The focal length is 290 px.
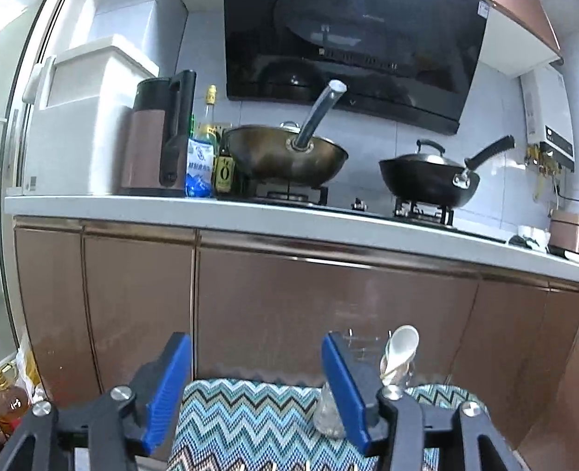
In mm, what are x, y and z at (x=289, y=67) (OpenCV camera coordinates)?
(17, -572, 847)

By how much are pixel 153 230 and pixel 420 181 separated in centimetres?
64.6

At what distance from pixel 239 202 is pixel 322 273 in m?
0.182

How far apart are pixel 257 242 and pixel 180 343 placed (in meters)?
0.372

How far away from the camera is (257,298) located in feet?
1.599

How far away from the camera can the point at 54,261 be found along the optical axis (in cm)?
47.3

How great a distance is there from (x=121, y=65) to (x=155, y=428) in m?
0.695

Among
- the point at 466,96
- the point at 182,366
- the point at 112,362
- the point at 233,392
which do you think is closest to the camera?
the point at 182,366

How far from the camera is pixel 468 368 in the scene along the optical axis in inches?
20.62

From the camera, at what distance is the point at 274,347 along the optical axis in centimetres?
50.2

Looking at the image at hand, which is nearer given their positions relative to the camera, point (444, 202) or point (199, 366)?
point (199, 366)

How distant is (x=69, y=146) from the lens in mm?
443

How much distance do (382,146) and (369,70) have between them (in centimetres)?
29.7

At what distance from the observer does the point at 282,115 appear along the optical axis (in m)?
0.993

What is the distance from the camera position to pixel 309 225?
0.465 metres

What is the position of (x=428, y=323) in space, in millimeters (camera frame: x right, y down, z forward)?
(282, 166, 501)

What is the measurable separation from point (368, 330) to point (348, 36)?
2.481 feet

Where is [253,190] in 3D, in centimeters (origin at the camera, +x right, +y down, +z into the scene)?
(-10.7, -13.9, 85.8)

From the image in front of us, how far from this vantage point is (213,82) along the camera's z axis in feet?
3.183

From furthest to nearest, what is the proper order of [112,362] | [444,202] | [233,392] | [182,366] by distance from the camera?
[444,202] → [112,362] → [233,392] → [182,366]

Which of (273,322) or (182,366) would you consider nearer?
(182,366)

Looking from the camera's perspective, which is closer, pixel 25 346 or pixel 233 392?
pixel 233 392

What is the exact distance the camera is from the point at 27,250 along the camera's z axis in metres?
0.468
